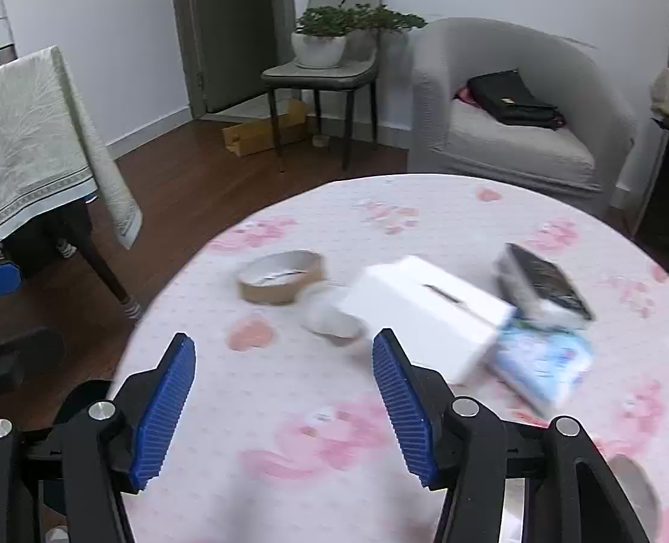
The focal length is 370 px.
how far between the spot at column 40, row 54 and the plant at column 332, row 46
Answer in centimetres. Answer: 109.4 centimetres.
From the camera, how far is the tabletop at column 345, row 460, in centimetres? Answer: 17.0 centimetres.
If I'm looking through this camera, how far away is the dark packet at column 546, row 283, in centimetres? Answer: 20.6 centimetres.
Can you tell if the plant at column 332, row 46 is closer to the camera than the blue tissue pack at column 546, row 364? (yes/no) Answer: No.
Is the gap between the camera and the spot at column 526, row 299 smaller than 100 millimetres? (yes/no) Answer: No.
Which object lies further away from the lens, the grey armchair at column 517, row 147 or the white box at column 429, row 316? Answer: The grey armchair.
